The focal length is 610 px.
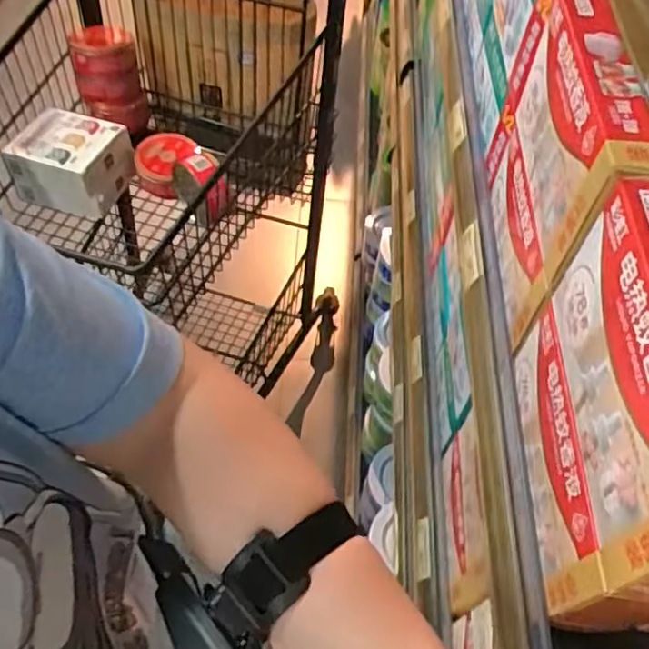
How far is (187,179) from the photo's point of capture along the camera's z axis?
99.4cm

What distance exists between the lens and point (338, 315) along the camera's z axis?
1846 millimetres

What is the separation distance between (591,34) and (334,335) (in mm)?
1452

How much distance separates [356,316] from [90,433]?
153.5 cm

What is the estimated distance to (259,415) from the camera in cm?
33.3

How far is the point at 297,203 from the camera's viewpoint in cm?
135.0

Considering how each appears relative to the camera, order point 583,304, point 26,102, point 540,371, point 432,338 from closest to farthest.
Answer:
point 583,304
point 540,371
point 432,338
point 26,102

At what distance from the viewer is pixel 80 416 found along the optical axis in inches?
11.99

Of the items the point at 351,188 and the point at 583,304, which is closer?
the point at 583,304

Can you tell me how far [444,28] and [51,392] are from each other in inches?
28.51

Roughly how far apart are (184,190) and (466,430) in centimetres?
63.4

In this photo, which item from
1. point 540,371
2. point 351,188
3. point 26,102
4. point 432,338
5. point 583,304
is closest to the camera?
point 583,304

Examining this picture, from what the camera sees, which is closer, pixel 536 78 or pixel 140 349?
pixel 140 349

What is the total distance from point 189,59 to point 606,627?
42.48 inches

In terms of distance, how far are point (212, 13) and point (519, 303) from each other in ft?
2.71

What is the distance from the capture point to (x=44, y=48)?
1.01 metres

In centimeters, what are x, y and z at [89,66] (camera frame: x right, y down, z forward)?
(-39.0, -42.8, 102.0)

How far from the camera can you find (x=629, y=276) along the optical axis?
29.7 centimetres

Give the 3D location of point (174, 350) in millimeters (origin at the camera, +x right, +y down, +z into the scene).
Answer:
(-80, 14, 328)

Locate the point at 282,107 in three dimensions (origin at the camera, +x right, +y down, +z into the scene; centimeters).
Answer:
(-6.9, -35.6, 100.8)

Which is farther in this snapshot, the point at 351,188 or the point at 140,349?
the point at 351,188

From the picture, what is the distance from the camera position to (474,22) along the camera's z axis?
29.16 inches

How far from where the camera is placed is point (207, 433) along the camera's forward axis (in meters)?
0.32
